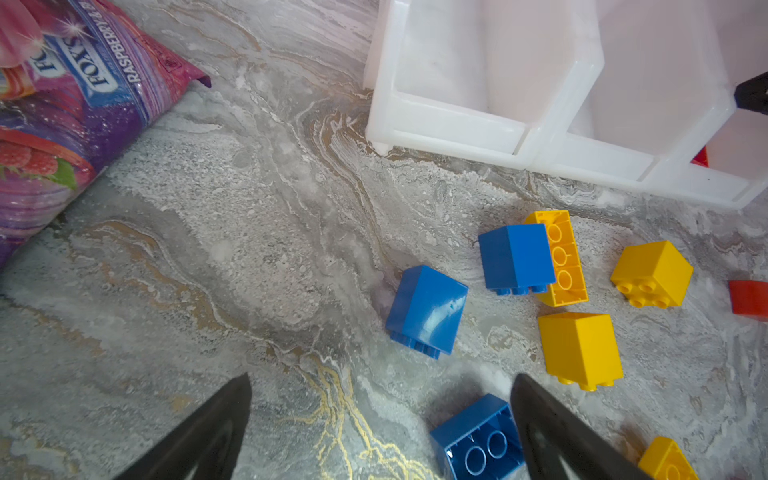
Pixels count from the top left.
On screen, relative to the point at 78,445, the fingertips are higher.
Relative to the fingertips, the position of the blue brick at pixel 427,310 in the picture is higher.
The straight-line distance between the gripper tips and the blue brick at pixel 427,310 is 6.3 cm.
